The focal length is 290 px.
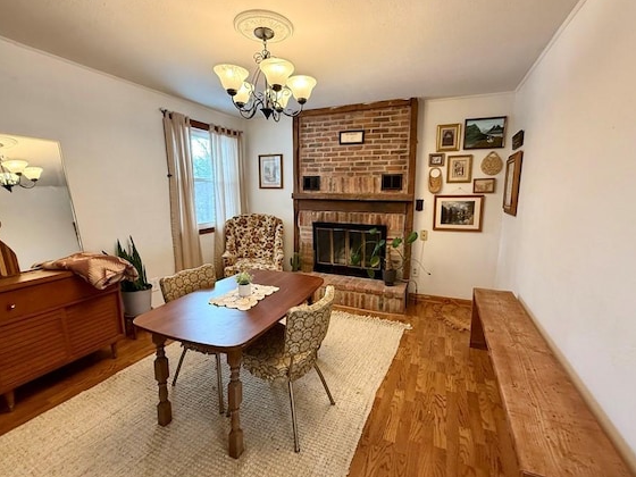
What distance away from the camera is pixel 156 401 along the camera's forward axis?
1.98 meters

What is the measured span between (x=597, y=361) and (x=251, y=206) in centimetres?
421

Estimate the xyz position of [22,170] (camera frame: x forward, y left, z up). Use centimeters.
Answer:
(227, 227, 52)

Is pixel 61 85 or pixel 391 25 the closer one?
pixel 391 25

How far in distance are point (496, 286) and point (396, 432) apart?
233cm

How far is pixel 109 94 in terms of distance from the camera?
9.08ft

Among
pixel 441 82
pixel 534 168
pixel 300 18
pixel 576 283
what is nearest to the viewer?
pixel 576 283

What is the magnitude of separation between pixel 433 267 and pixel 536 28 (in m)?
2.52

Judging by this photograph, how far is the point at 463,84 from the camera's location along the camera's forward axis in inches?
113

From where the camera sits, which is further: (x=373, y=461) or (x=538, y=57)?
(x=538, y=57)

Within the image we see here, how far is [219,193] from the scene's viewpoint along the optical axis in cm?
401

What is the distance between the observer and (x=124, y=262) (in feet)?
8.11

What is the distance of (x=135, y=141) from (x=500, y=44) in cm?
336

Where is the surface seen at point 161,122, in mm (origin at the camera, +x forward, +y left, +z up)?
(3255, 1736, 1296)

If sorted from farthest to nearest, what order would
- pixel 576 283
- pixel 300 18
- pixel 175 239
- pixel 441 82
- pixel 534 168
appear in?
pixel 175 239 → pixel 441 82 → pixel 534 168 → pixel 300 18 → pixel 576 283

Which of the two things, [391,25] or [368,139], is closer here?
[391,25]

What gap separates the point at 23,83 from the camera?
2215mm

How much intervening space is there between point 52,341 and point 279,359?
67.1 inches

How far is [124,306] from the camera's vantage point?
2868 mm

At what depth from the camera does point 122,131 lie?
2.89m

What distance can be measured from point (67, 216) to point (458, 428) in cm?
336

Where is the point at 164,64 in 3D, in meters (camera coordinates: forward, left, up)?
(2.43, 1.28, 1.45)

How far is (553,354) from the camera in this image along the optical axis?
1.57 meters
